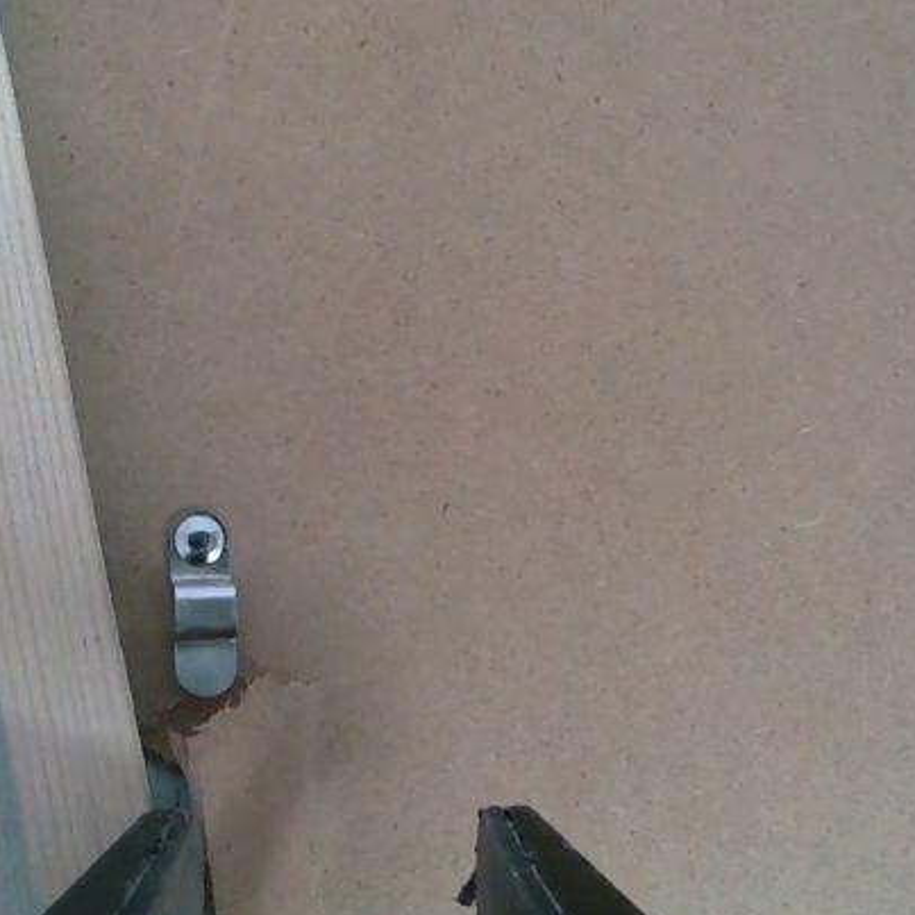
The range from the camera to the small metal clip is 0.118 meters.
The actual length of the small metal clip is close to 0.025 meters.
